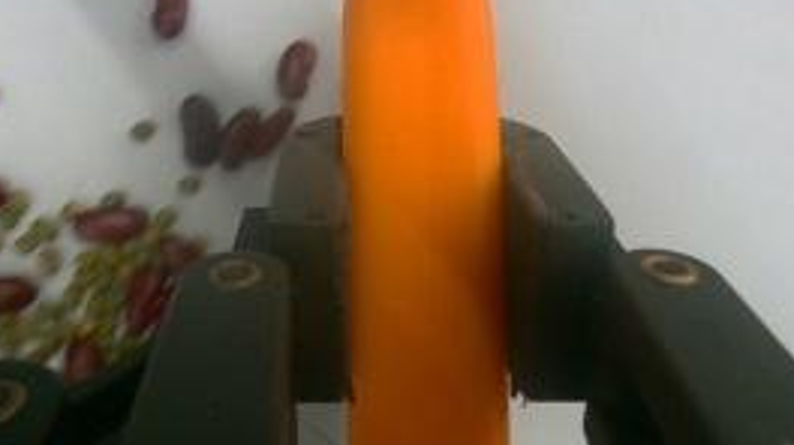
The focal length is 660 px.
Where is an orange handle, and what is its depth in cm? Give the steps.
Position in the image: (428, 419)
Edge pixels: (350, 181), (501, 178)
Span in the image = sqrt((501 - 350)^2 + (181 - 178)^2) = 151 px
Real span ≈ 1.8 cm
Distance from the camera = focal length * real span / span in the image = 660 * 1.8 / 151 = 7.9 cm
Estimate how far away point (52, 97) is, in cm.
14.9
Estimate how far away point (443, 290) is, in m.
0.076
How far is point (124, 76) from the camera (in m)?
0.156
